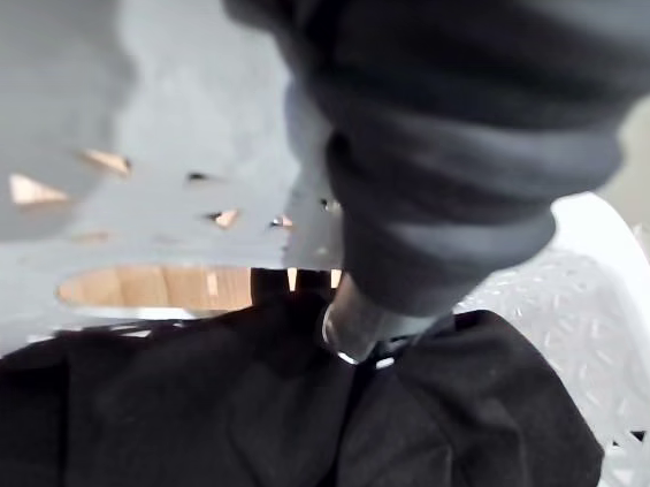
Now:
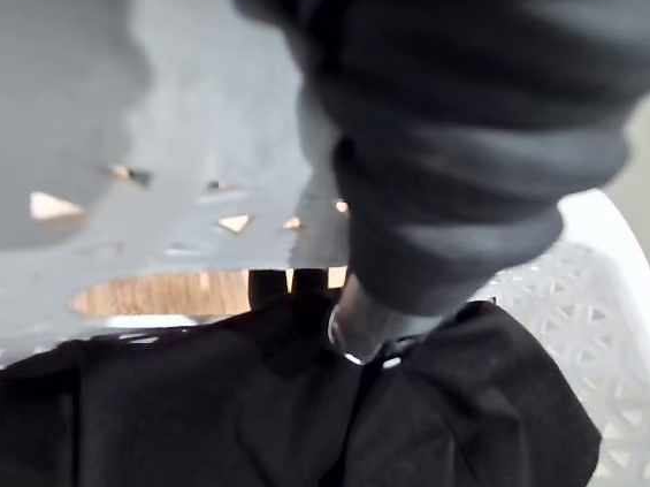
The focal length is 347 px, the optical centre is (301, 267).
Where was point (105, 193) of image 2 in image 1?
moved
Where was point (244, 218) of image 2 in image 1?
moved
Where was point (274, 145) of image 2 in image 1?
moved
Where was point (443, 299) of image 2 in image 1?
on the gripper
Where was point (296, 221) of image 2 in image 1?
moved
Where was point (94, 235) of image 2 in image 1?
moved
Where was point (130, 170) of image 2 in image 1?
moved
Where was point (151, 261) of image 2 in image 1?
moved
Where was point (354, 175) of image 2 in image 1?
on the gripper
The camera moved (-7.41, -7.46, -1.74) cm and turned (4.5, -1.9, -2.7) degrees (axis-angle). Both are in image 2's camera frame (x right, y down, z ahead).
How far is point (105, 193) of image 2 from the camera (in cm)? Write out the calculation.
Match in image 1: it moved, so can't triangulate
Depth ≈ 6.9 cm
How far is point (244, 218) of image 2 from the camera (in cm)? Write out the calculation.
Match in image 1: it moved, so can't triangulate
Depth ≈ 8.0 cm
